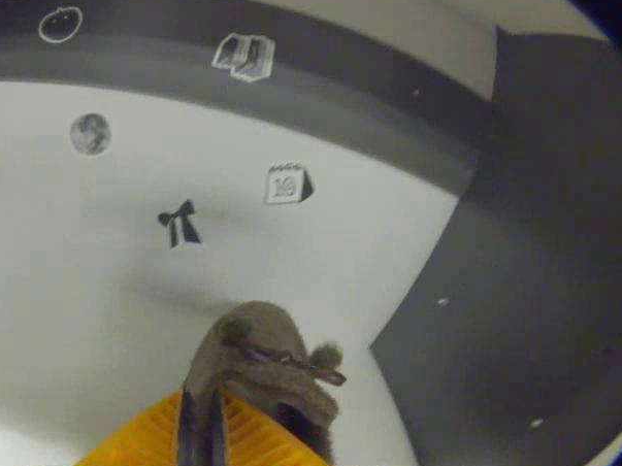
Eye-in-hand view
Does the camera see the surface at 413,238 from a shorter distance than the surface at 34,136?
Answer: no
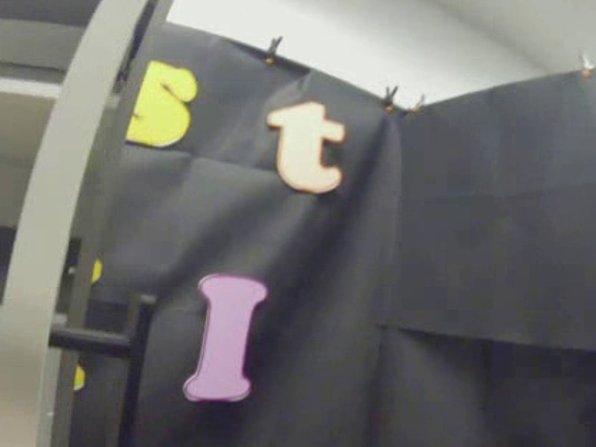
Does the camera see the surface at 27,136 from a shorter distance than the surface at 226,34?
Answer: yes
